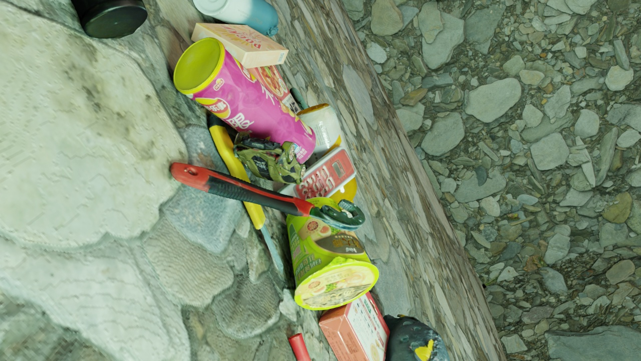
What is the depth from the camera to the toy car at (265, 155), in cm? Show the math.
Edge pixels: (233, 150), (304, 166)
True size parallel to the image plane: about 9.3 cm
Apparent size = sqrt((304 - 233)^2 + (166 - 150)^2) = 73 px
Focal length: about 460 px
Depth = focal length * true size / apparent size = 460 * 9.3 / 73 = 58.6 cm
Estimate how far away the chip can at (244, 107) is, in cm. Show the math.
Edge pixels: (181, 55), (315, 146)
True size parallel to the image plane: about 20.8 cm
Apparent size = sqrt((315 - 181)^2 + (146 - 55)^2) = 162 px
Depth = focal length * true size / apparent size = 460 * 20.8 / 162 = 59.1 cm
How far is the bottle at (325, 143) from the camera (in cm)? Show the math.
Edge pixels: (314, 105), (352, 201)
True size parallel to the image plane: about 16.8 cm
Apparent size = sqrt((352 - 314)^2 + (201 - 105)^2) = 103 px
Depth = focal length * true size / apparent size = 460 * 16.8 / 103 = 75.0 cm
